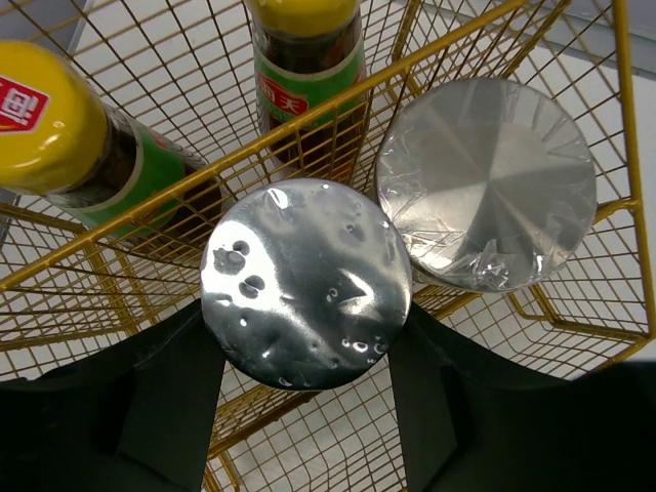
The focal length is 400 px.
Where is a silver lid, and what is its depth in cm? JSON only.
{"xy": [305, 284], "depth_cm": 10.7}
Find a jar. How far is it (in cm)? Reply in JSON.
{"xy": [309, 43], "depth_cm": 10.8}
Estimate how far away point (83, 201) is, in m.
0.108
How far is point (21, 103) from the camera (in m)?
0.084
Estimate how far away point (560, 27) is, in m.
0.344
